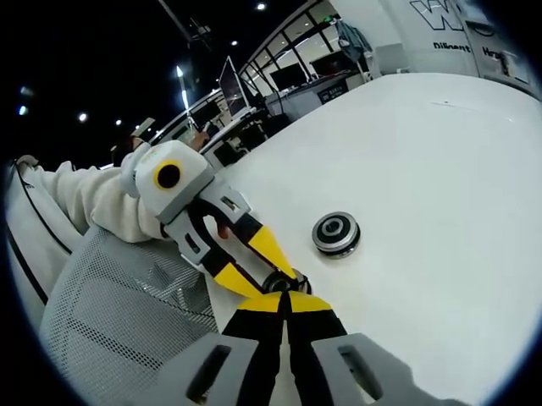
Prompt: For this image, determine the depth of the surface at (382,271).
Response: Maybe 118 millimetres.

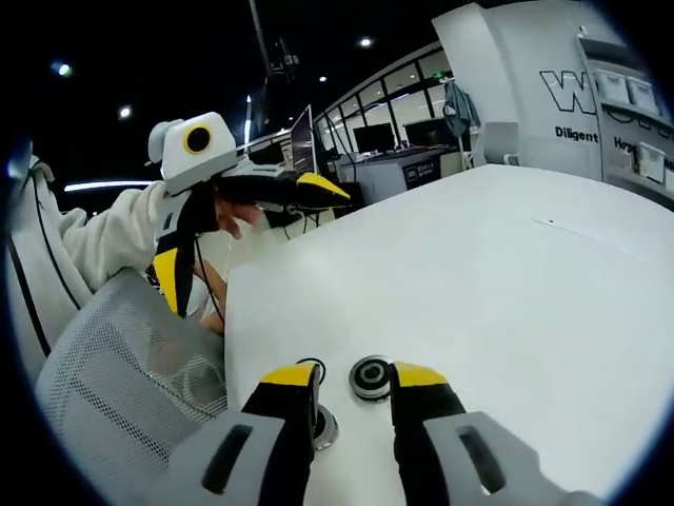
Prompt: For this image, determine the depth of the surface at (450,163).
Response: Maybe 2034 millimetres.

